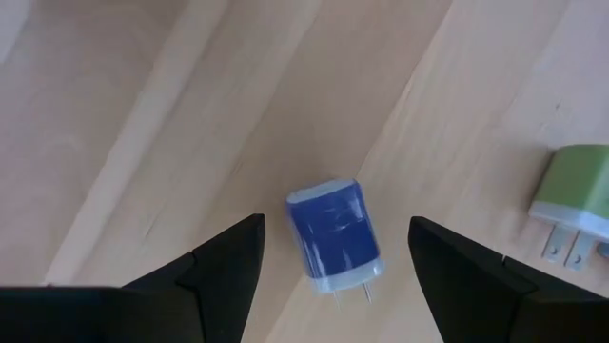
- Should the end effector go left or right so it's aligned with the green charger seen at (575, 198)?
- Right
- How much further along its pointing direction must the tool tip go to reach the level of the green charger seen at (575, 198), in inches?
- 0.6 in
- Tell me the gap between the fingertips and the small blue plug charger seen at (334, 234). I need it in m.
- 0.005 m
